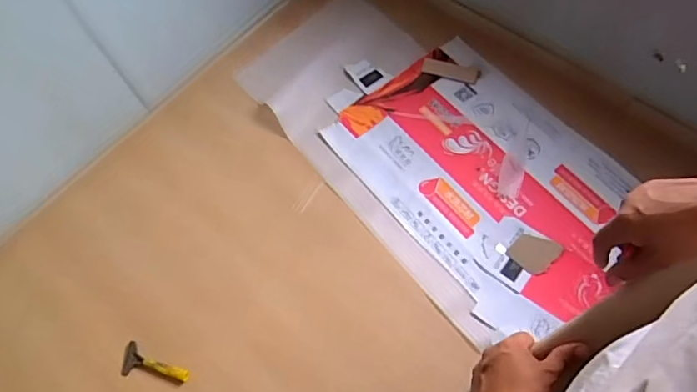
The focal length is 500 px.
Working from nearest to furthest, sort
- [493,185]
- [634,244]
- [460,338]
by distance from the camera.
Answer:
[634,244]
[460,338]
[493,185]

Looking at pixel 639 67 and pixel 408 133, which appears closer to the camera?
pixel 639 67

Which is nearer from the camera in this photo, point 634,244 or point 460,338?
point 634,244

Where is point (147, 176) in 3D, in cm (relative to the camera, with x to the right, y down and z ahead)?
(-67.2, -6.6, 168.5)

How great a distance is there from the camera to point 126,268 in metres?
1.603

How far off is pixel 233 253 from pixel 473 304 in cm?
76.1

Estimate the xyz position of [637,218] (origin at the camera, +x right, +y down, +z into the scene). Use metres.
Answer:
(0.281, 0.022, 0.489)

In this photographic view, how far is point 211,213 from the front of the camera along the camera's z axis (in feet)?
5.423

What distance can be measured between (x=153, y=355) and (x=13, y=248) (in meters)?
0.618

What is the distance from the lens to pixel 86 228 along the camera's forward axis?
1636mm

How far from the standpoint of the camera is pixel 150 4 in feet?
5.023

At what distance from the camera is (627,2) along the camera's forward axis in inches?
48.68

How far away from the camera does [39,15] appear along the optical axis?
140.8cm

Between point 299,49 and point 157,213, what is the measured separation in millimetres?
758

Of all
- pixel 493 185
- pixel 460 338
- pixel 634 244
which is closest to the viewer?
pixel 634 244

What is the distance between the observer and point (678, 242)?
0.466 metres

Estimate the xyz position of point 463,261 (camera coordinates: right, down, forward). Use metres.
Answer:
(0.356, 0.202, 1.553)

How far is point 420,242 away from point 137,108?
1.107 meters

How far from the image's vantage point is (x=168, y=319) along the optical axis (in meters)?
1.543

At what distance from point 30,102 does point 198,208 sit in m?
0.616

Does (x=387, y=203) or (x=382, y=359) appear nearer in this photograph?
(x=382, y=359)

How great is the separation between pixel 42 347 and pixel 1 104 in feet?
2.483

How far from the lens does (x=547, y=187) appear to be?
5.284 feet
